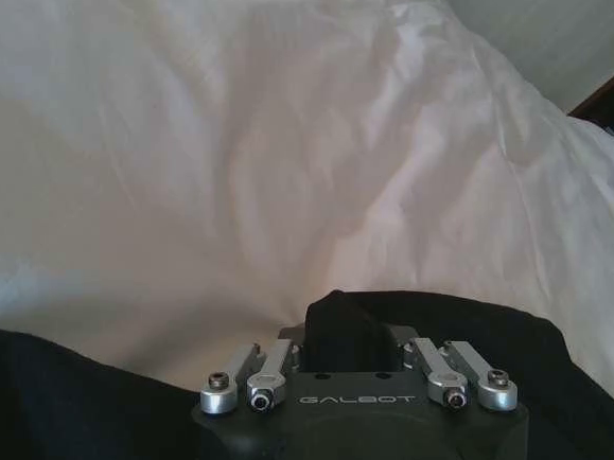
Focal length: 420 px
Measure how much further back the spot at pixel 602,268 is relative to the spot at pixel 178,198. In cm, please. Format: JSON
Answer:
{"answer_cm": 32.2}
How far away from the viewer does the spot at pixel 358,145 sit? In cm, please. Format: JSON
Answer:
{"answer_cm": 35.4}
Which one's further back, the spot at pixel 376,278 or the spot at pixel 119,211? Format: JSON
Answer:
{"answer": "spot at pixel 376,278"}
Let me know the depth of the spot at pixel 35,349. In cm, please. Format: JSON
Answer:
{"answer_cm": 11.6}
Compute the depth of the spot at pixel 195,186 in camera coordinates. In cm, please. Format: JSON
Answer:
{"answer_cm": 20.5}
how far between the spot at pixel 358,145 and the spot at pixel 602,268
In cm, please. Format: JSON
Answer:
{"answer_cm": 38.9}
